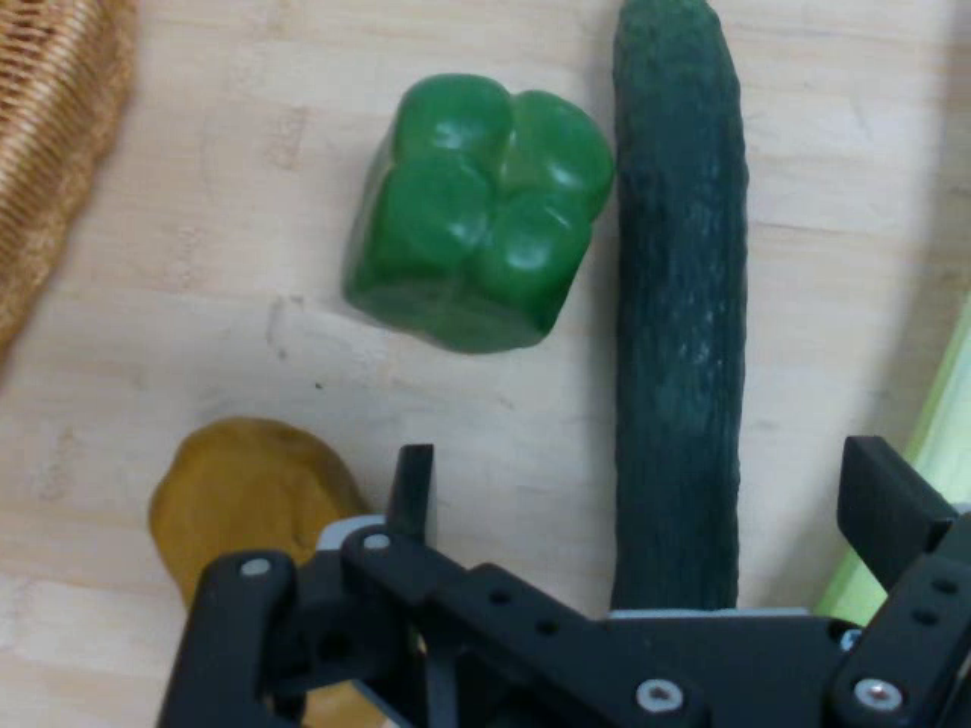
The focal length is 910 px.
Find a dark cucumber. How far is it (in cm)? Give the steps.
Position in the image: (678, 296)
Opposite edges: (617, 304), (744, 305)
Size in the image = √((744 - 617)² + (305 - 304)²) = 127 px
Real size ≈ 3.6 cm
Distance from the camera = focal length × real size / size in the image = 910 × 3.6 / 127 = 25.8 cm
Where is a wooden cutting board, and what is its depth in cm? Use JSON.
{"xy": [197, 260], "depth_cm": 31.2}
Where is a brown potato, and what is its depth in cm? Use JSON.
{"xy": [252, 493], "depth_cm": 23.7}
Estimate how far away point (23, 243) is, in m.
0.264
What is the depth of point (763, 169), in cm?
31.2
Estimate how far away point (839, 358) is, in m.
0.295
